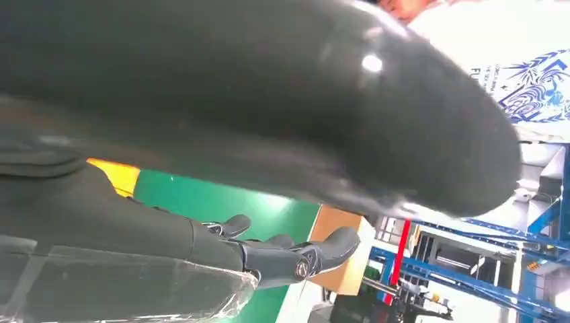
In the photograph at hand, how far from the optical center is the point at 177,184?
0.365m
